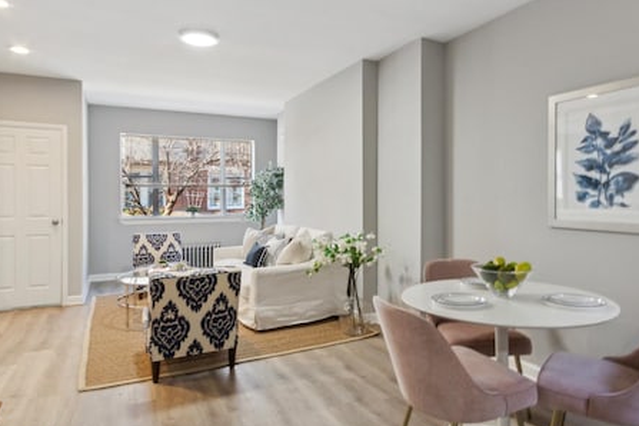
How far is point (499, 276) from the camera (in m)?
2.162
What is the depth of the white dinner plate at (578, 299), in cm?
208.6
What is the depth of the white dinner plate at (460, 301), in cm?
208.4
